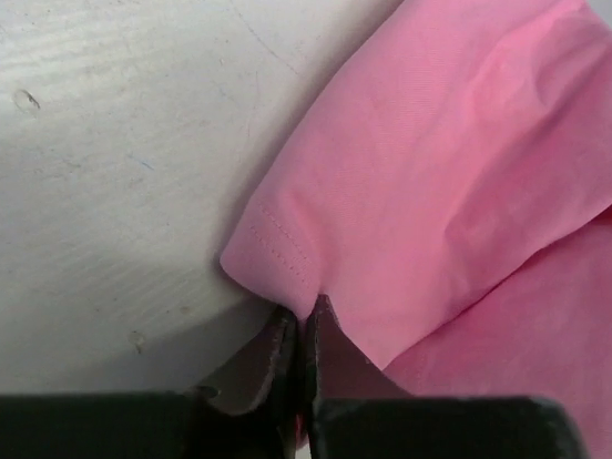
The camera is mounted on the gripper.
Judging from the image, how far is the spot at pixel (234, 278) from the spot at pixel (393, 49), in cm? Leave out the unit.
9.9

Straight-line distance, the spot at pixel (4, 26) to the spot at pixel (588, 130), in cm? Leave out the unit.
22.0

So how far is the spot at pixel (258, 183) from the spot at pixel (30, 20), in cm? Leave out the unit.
6.9

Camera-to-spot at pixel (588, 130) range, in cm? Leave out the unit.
19.4

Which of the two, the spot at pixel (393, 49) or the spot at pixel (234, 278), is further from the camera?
spot at pixel (393, 49)

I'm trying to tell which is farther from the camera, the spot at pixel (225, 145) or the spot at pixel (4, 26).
spot at pixel (225, 145)

